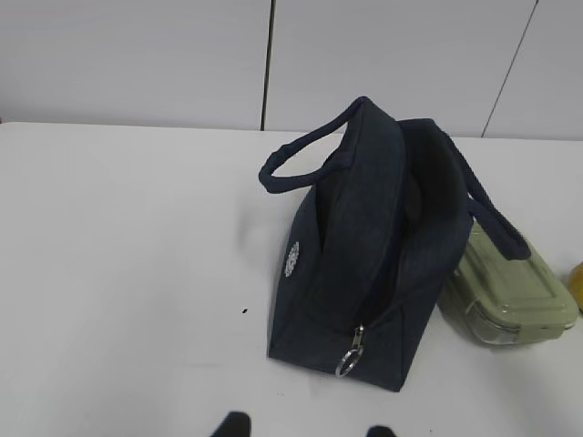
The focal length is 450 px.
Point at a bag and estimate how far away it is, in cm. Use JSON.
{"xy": [383, 222], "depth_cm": 32.2}
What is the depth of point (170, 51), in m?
0.655
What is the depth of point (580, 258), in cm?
59.2
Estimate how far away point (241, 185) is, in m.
0.626
